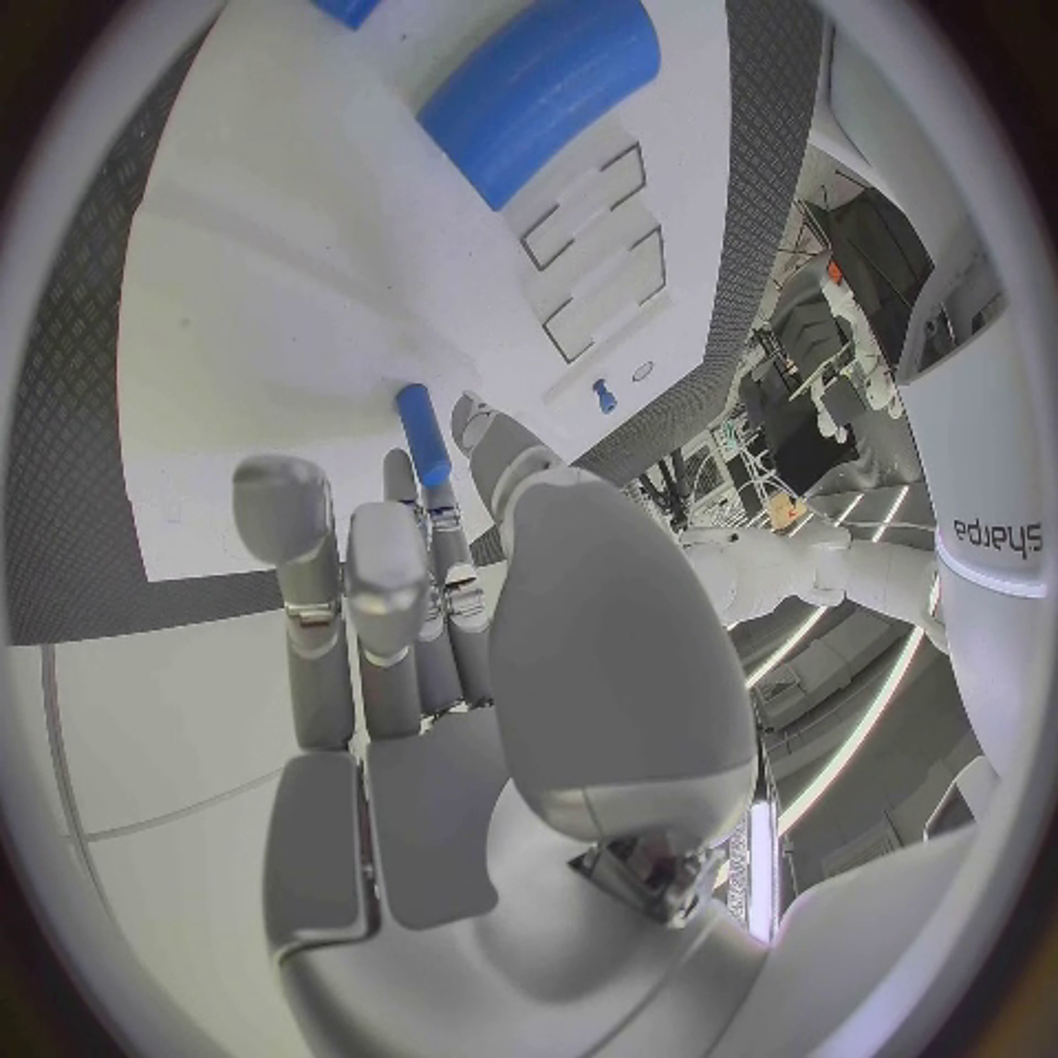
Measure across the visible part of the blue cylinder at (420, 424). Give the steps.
Real span ≈ 4.3 cm
Endpoints: (410, 387), (438, 485)
Span in the image = √((438 − 410)² + (485 − 387)²) = 102 px
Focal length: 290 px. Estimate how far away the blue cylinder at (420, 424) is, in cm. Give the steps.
Depth = focal length × real span / span in the image = 290 × 4.3 / 102 = 12.2 cm
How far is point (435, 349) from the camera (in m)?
0.127
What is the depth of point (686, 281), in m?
0.159
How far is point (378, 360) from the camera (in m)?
0.113
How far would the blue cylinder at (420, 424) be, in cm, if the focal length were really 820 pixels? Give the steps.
Depth = focal length × real span / span in the image = 820 × 4.3 / 102 = 34.6 cm
